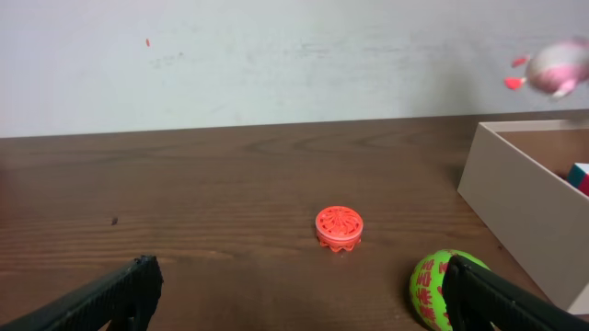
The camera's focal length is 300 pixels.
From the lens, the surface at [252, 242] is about 34.0 centimetres away.
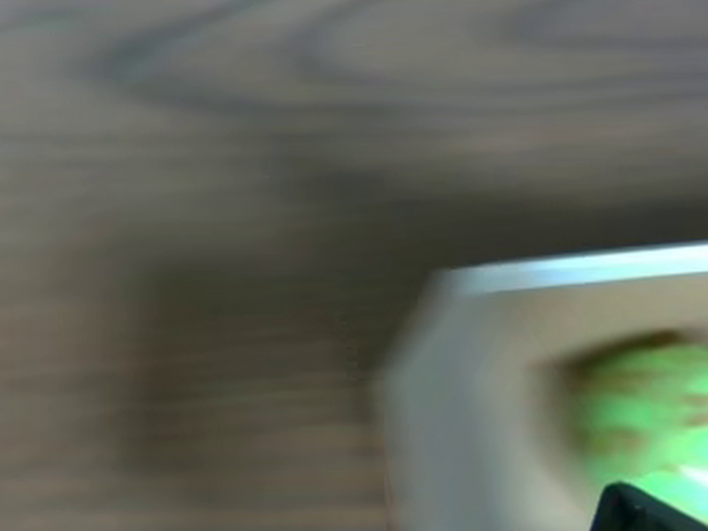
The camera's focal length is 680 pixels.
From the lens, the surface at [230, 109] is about 29.8 centimetres away.
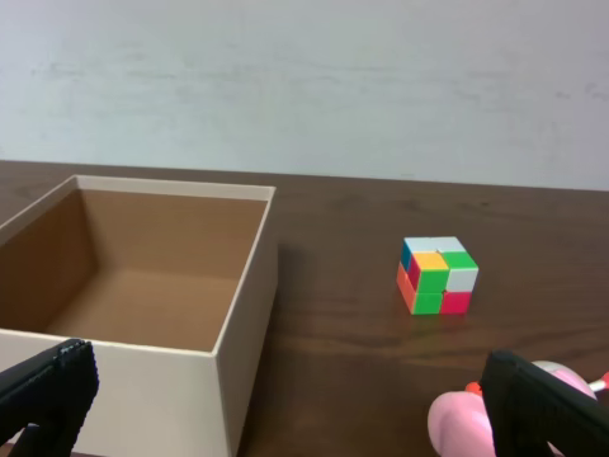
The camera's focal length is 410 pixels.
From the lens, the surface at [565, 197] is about 57.1 centimetres away.
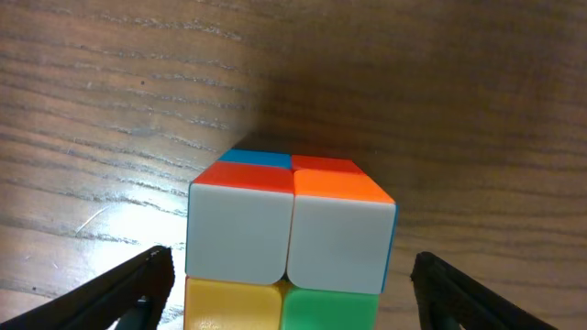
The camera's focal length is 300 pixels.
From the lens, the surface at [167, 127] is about 11.6 centimetres away.
